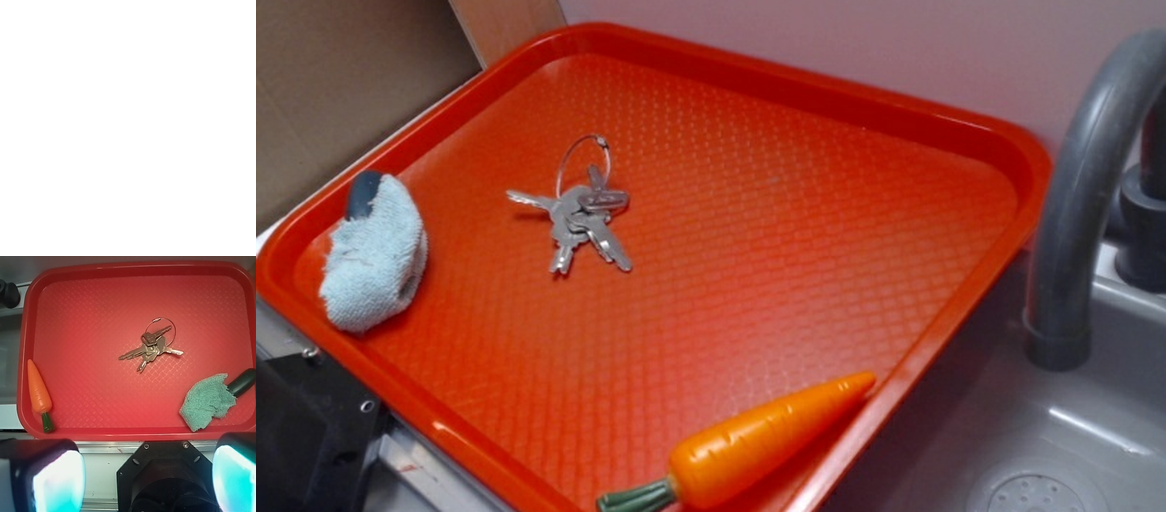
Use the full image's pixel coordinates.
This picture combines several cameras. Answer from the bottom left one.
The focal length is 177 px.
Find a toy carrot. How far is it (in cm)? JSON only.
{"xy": [38, 394], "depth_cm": 28.4}
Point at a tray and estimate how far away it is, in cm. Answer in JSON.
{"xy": [139, 432], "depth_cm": 28.0}
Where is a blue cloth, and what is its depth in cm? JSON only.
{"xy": [206, 403], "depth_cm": 27.8}
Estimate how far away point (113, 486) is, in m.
0.283
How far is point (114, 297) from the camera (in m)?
0.310
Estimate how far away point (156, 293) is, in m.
0.308
